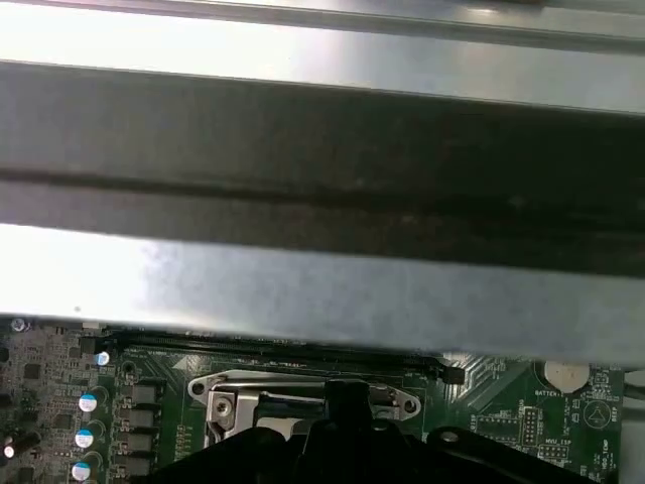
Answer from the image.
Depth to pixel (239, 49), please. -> Maybe 0.206m.
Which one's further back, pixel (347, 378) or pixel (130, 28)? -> That would be pixel (130, 28).
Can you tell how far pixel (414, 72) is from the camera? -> About 0.207m.
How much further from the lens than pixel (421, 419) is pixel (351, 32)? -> Something like 0.030m.
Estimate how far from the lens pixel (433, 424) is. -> I'd say 0.177m.
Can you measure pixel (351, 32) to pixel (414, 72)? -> Roughly 0.039m.
